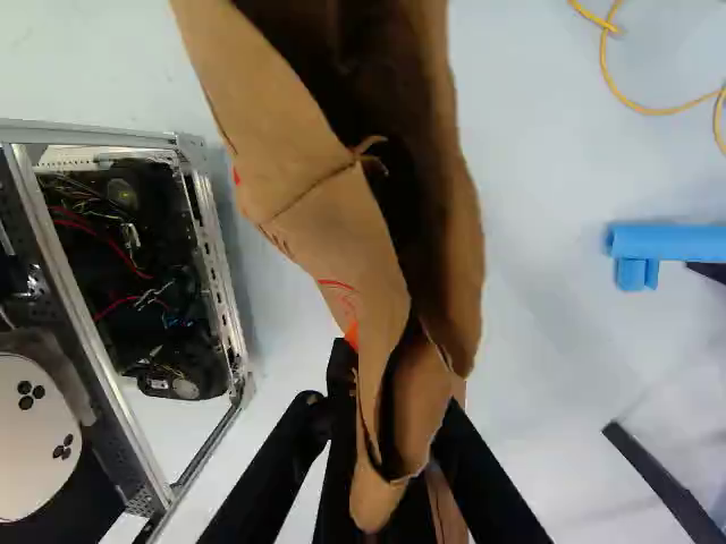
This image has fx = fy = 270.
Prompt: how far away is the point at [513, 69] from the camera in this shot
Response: Roughly 40.3cm.

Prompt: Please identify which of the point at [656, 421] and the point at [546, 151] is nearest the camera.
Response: The point at [546, 151].

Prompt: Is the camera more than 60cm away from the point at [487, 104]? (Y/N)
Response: N.

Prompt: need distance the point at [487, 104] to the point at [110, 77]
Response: Roughly 66.2cm.

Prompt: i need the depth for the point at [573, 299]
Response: Roughly 53.2cm.

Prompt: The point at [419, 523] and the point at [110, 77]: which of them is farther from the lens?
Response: The point at [110, 77].

